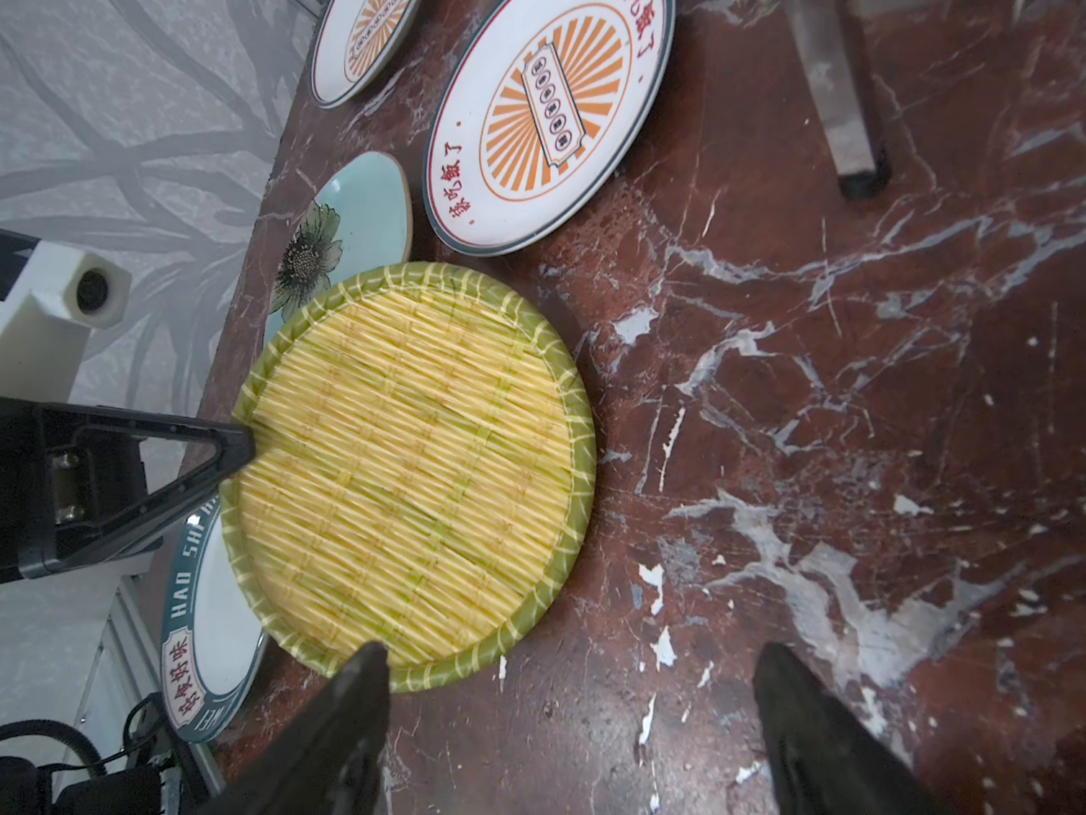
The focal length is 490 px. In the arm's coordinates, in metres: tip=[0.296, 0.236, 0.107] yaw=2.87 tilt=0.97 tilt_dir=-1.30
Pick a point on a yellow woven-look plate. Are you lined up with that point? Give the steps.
Yellow woven-look plate: pixel (408, 501)
Going straight down, the gripper lands at: (739, 620)
Gap right in the image ~ -0.135 m
Gap up in the image ~ 0.041 m
Image right, in the arm's axes = (cos(yaw), sin(yaw)) = (cos(2.87), sin(2.87)) = (-0.963, 0.268)
Image up, in the arm's axes = (-sin(yaw), cos(yaw)) = (-0.268, -0.963)
Move = gap right * image right + gap up * image up = -0.135 * (-0.963, 0.268) + 0.041 * (-0.268, -0.963) = (0.119, -0.076) m
Goal = tip + move = (0.296, 0.236) + (0.119, -0.076) = (0.415, 0.160) m
Length of the move = sqrt(0.119**2 + (-0.076)**2) = 0.141 m
Lined up (within 0.02 m)? 0.141 >= 0.02, so no
